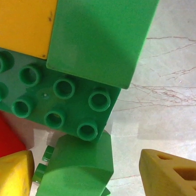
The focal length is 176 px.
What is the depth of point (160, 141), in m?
0.105
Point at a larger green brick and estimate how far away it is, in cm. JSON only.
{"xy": [45, 97], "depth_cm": 8.1}
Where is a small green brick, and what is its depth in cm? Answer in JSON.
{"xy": [76, 169], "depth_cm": 7.5}
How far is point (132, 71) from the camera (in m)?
0.062
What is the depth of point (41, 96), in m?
0.081
